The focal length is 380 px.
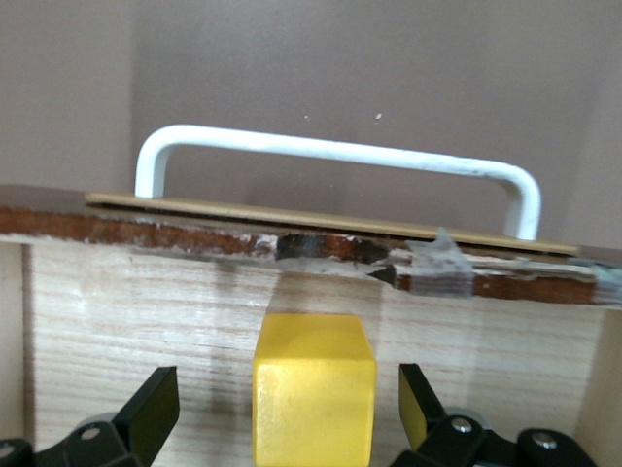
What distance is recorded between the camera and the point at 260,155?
11.39 inches

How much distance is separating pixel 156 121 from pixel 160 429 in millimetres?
225

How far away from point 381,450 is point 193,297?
0.14 metres

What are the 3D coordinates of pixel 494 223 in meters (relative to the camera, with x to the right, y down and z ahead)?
(0.146, -0.010, 0.304)

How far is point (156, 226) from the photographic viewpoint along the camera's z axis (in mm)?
116

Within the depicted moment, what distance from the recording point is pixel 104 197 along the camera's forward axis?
144 millimetres

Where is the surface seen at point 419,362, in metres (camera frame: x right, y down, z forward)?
(0.057, 0.069, 0.203)

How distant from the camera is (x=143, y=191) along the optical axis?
0.15m

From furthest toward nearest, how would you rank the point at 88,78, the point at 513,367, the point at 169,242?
the point at 88,78 > the point at 513,367 > the point at 169,242

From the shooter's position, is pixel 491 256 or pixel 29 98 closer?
pixel 491 256

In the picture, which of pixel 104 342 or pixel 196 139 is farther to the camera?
pixel 104 342

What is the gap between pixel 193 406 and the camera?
20.1 cm

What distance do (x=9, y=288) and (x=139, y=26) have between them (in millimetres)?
198

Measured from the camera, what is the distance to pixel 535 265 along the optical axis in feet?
0.41

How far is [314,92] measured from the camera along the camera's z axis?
0.918 feet

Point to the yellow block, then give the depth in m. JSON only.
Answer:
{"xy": [313, 402], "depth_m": 0.148}

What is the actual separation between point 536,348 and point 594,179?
174 millimetres

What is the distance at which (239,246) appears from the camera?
0.12m
